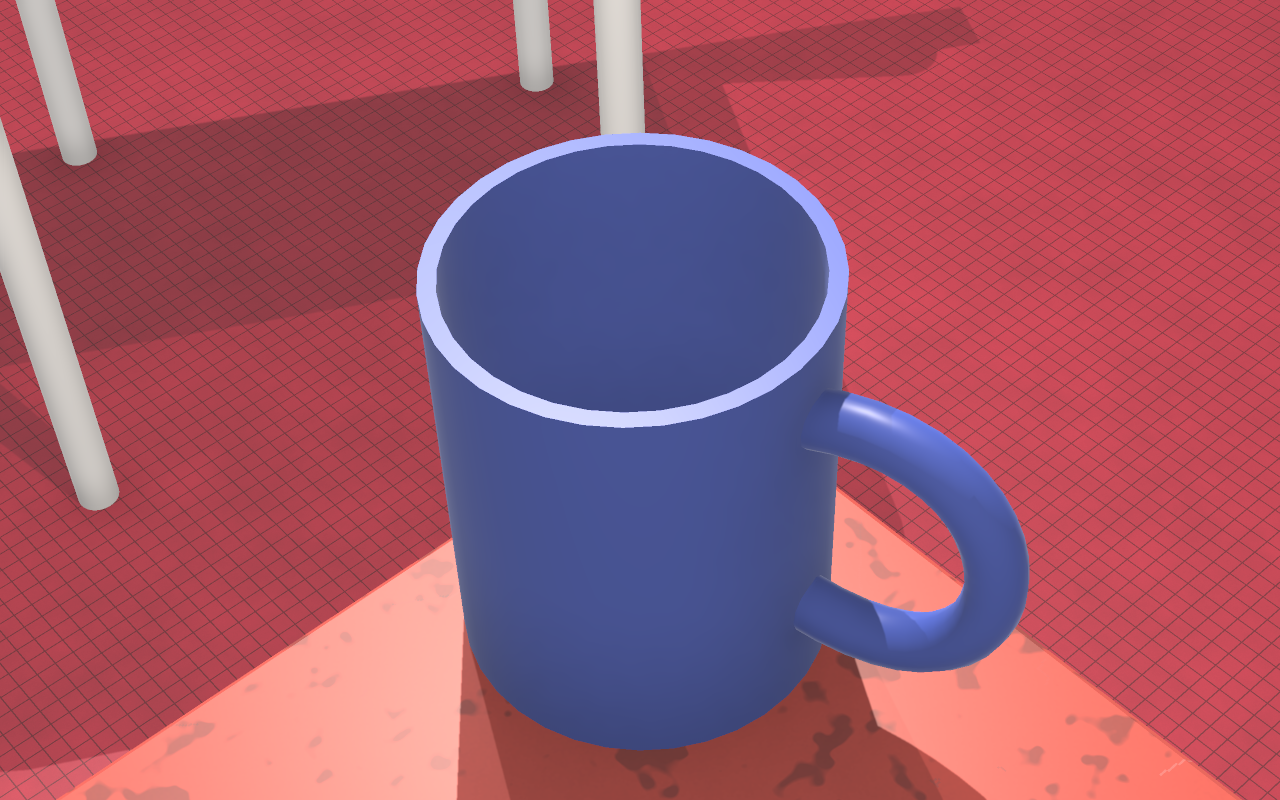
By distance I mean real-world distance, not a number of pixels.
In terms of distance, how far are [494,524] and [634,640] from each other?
30 millimetres

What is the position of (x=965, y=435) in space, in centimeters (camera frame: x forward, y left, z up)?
(144.9, -22.8, -2.5)

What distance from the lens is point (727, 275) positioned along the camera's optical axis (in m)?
0.354

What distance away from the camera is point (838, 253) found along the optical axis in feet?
1.046

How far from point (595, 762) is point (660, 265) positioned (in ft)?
0.281

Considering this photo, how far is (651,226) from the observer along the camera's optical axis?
13.82 inches

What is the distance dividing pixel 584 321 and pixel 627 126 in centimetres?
93.6

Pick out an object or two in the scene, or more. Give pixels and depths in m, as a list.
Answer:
- mug [683, 508]: 0.309 m

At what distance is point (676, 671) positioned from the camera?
0.338 metres

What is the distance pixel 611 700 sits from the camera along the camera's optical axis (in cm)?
34.3

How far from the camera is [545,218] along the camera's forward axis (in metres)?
0.345

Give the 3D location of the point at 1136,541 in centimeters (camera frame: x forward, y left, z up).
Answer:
(137.8, -33.0, -9.4)

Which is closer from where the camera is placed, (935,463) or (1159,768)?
(935,463)

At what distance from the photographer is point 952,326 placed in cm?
152.4

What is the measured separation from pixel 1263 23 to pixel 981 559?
1574 mm

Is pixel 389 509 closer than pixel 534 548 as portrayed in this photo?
No

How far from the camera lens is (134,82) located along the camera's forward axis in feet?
5.764

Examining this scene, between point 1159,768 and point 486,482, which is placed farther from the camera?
point 1159,768
